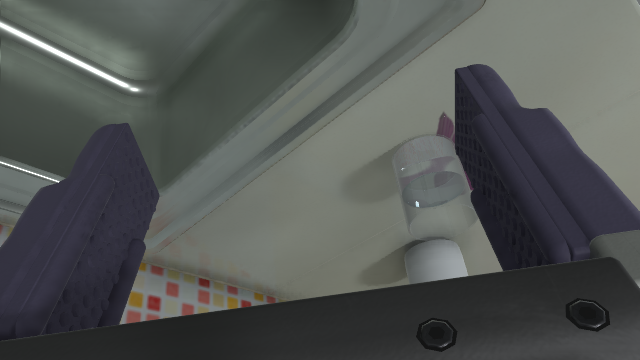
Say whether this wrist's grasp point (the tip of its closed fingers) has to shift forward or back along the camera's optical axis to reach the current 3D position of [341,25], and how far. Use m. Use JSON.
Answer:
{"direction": "forward", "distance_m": 0.264}

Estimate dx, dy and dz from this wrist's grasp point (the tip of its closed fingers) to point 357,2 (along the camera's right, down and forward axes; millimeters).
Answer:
(36, -124, 236)

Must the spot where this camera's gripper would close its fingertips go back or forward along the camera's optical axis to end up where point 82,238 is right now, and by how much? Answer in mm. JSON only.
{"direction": "back", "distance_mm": 44}

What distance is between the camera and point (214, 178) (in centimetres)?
54.4

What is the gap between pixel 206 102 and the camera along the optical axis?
0.551 metres

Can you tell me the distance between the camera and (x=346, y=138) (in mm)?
507

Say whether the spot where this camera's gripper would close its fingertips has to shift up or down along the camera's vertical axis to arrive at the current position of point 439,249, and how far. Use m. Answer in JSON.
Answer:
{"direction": "down", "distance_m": 0.107}

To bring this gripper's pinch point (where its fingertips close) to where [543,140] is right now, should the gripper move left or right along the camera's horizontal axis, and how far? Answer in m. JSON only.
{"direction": "right", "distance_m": 0.054}

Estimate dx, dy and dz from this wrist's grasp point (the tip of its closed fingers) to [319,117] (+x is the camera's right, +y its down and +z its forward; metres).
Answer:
(0.007, -0.046, 0.322)

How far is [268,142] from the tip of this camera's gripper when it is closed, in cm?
35.6

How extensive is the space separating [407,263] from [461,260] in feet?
0.238

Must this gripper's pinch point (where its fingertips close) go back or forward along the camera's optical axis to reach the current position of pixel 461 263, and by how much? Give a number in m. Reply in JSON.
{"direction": "forward", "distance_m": 0.524}

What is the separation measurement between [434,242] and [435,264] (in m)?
0.033

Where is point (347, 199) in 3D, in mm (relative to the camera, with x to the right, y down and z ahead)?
(33, 23, 600)

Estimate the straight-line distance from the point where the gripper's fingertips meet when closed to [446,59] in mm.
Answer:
319

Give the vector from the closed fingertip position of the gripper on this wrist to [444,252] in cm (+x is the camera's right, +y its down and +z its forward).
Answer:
(17.4, 11.1, 52.2)

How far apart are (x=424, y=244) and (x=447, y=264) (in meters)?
0.041

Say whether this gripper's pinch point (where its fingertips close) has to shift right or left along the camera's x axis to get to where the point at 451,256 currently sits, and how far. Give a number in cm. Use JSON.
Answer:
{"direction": "right", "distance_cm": 18.3}

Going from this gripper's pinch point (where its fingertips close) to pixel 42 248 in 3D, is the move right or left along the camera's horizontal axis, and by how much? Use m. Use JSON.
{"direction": "left", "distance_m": 0.050}

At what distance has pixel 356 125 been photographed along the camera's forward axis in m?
0.493
